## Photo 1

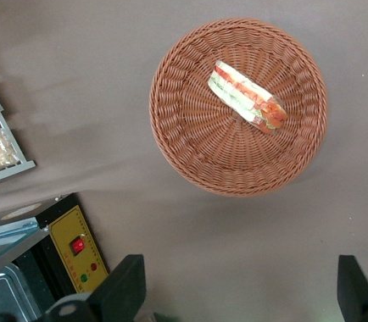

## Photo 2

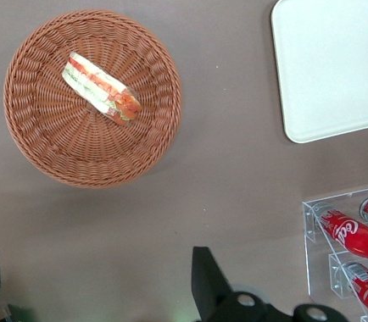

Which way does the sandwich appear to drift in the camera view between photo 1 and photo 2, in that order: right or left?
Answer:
left
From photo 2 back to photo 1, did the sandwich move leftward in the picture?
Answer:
no
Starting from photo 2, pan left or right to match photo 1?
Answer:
left
